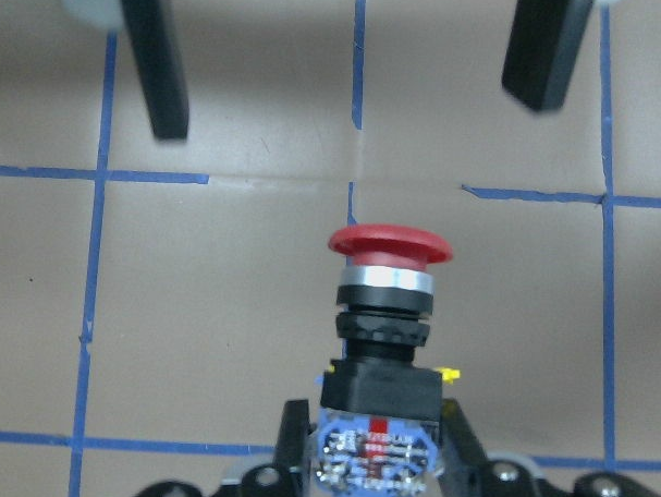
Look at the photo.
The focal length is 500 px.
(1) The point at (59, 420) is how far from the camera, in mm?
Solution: I'd say 457 mm.
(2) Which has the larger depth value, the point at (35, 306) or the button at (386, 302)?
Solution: The point at (35, 306), it's more distant.
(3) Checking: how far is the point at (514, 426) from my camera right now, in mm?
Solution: The point at (514, 426) sits about 450 mm away.
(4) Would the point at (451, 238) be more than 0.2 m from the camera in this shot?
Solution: Yes.
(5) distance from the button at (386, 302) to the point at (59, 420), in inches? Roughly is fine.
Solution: Somewhere around 17 in.
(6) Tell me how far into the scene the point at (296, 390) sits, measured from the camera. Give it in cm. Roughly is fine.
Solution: It's about 46 cm away.
